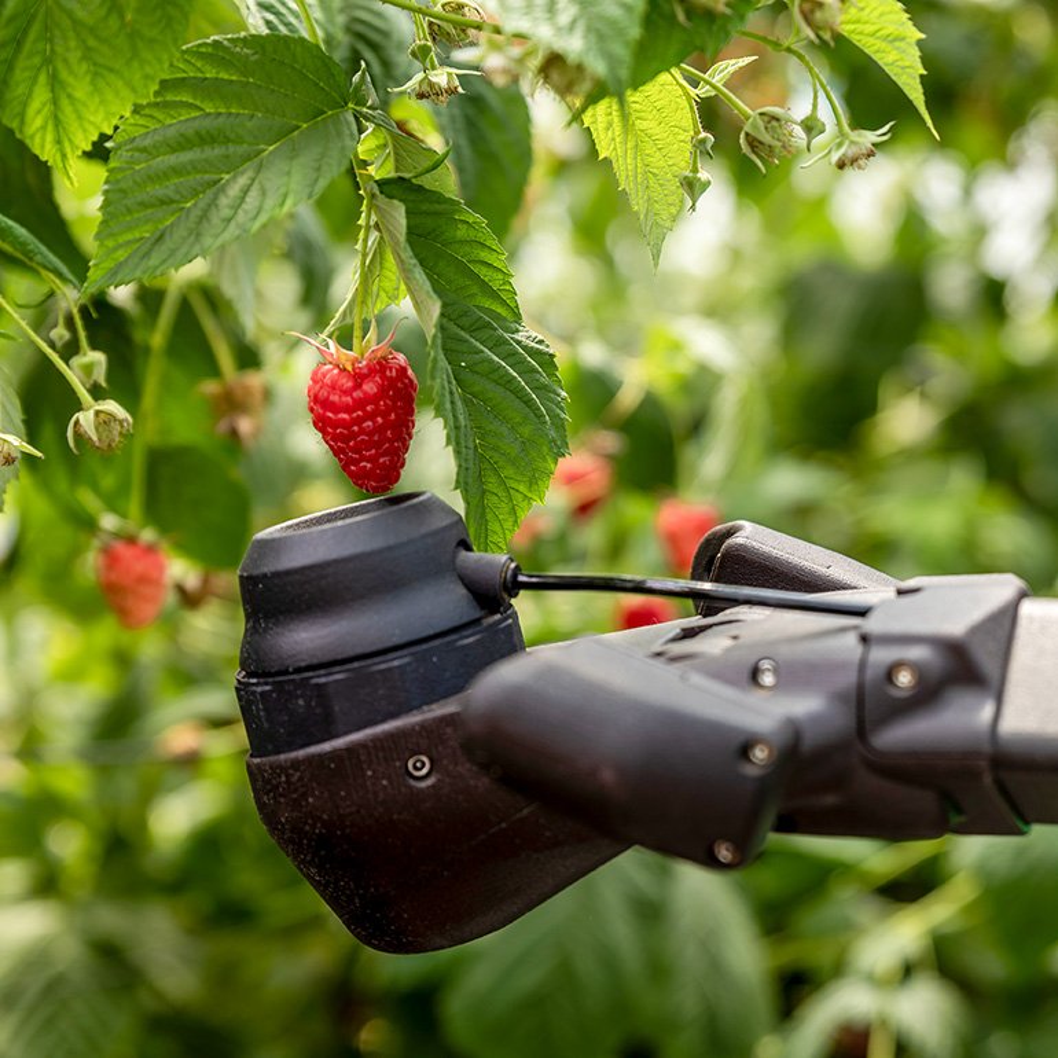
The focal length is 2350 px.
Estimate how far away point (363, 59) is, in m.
0.463
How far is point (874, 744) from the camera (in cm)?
33.7
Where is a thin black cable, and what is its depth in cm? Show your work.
Pixel: (687, 591)
Edges: (506, 577), (871, 608)
Size in the image = √((871 - 506)² + (608 - 577)²) = 366 px
Actual size ≈ 5.6 cm
Distance = focal length · actual size / size in the image = 2350 · 5.6 / 366 = 36.0 cm
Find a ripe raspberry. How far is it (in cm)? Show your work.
Pixel: (364, 410)
Edges: (333, 338), (381, 491)
Size in the image = √((381 - 333)² + (491 - 338)²) = 160 px
Actual size ≈ 2.8 cm
Distance = focal length · actual size / size in the image = 2350 · 2.8 / 160 = 41.1 cm
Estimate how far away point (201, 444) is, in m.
0.601
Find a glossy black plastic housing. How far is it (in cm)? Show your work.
Pixel: (352, 583)
Edges: (248, 618), (467, 544)
Size in the image = √((467 - 248)² + (618 - 544)²) = 231 px
Actual size ≈ 3.7 cm
Distance = focal length · actual size / size in the image = 2350 · 3.7 / 231 = 37.6 cm
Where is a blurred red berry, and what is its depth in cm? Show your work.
Pixel: (132, 580)
Edges: (121, 540), (143, 627)
Size in the image = √((143 - 121)² + (627 - 540)²) = 90 px
Actual size ≈ 2.2 cm
Distance = focal length · actual size / size in the image = 2350 · 2.2 / 90 = 57.4 cm
